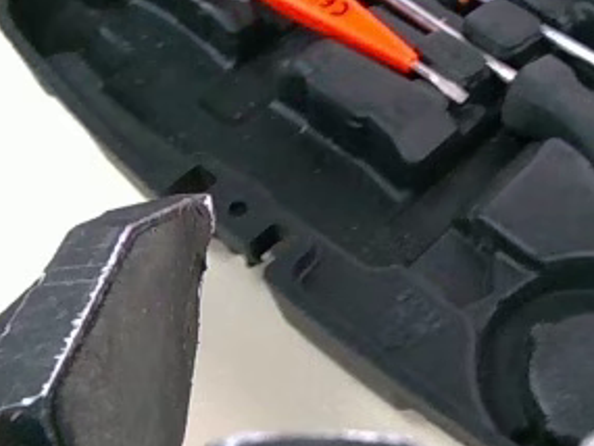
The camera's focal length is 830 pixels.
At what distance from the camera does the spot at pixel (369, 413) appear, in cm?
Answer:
The spot at pixel (369, 413) sits about 19.3 centimeters away.
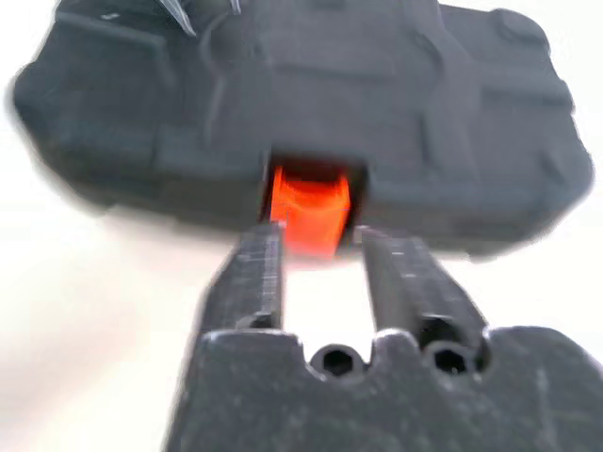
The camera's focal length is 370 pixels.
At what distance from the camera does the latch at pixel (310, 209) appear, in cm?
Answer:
The latch at pixel (310, 209) sits about 13.4 centimeters away.
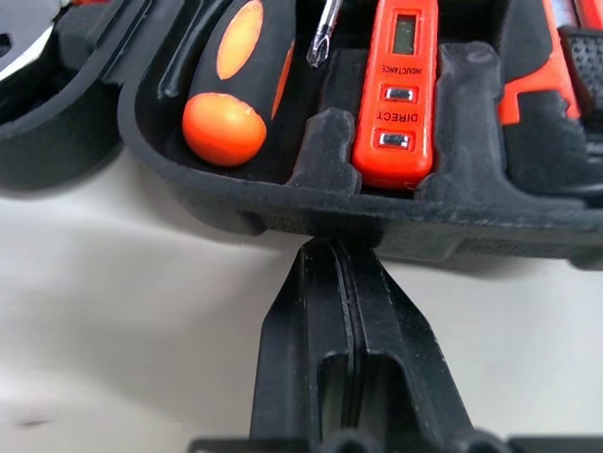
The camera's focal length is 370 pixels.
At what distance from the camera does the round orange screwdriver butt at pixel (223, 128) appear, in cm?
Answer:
The round orange screwdriver butt at pixel (223, 128) sits about 9.7 centimeters away.
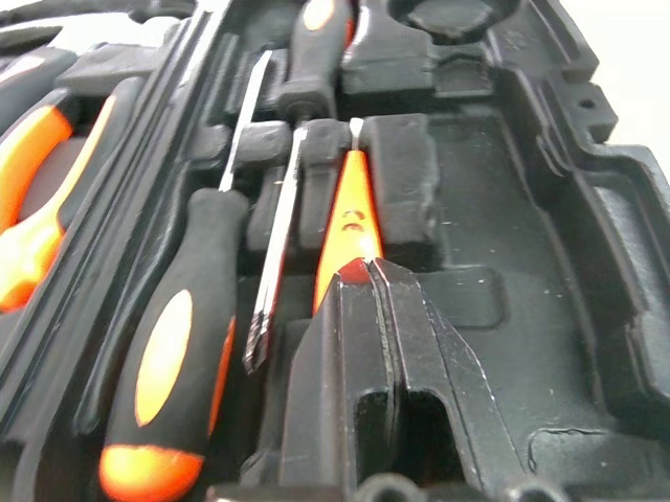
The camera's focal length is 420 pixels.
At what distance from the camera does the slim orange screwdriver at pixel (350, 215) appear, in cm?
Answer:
The slim orange screwdriver at pixel (350, 215) sits about 11.5 centimeters away.
